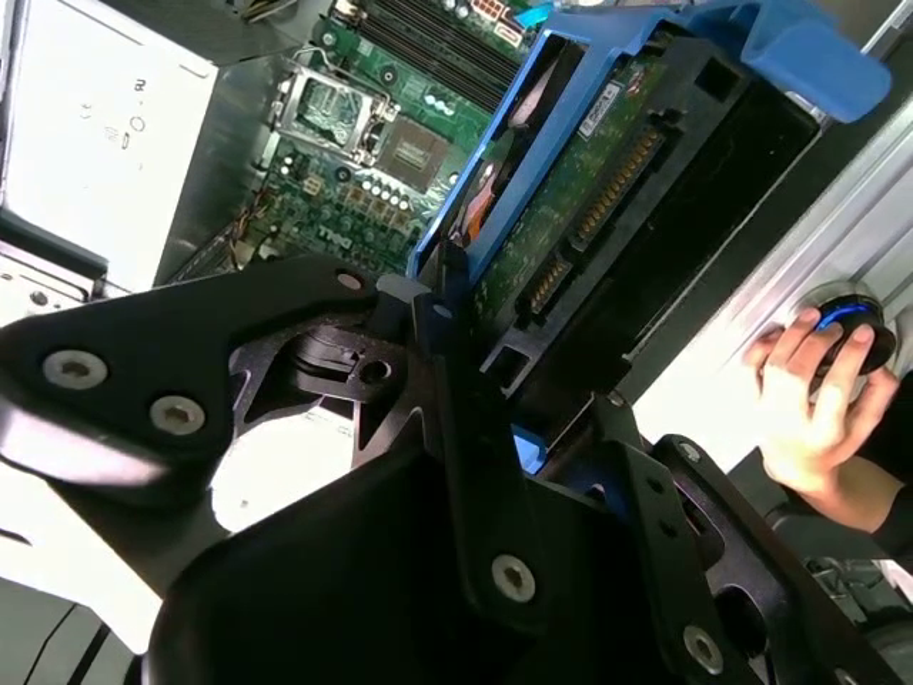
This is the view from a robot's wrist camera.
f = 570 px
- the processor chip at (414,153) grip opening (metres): 0.041
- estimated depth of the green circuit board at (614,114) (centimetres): 11.7
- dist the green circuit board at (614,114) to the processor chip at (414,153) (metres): 0.300
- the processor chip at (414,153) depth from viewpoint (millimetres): 398
